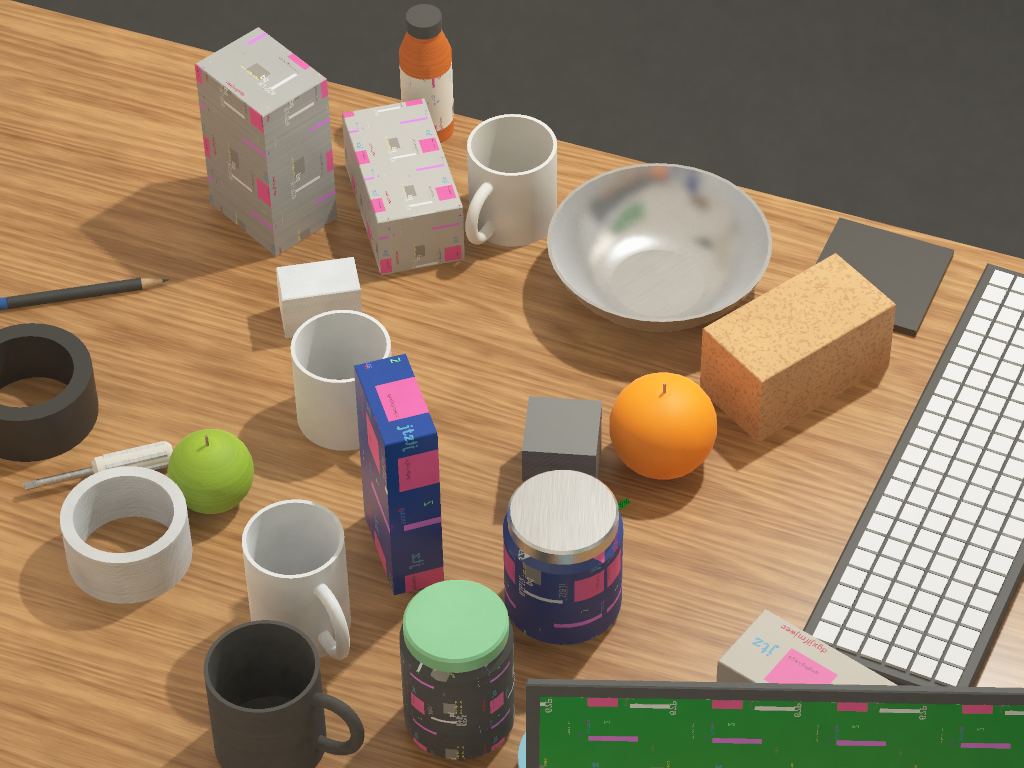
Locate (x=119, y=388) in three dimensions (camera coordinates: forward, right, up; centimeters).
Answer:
(246.7, -31.3, -0.4)

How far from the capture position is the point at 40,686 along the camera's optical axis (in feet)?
7.436

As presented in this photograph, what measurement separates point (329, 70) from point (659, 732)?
175.3 centimetres

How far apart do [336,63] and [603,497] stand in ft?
4.930

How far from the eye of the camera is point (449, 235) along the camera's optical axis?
2.535 metres

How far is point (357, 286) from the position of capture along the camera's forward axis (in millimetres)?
2476

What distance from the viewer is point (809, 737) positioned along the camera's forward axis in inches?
79.39

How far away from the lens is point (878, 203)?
11.400ft

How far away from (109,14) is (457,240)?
1.290 metres

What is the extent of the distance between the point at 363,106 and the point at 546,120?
0.903m

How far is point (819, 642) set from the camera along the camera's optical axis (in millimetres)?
2193

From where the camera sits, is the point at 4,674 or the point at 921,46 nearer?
the point at 4,674

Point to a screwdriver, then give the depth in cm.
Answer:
(122, 458), 239.0 cm

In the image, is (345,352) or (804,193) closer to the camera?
(345,352)

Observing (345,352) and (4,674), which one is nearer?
(4,674)

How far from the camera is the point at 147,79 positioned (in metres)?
2.716

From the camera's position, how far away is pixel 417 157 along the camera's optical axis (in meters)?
2.555

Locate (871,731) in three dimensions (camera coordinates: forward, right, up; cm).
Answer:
(201.3, 23.4, -22.6)
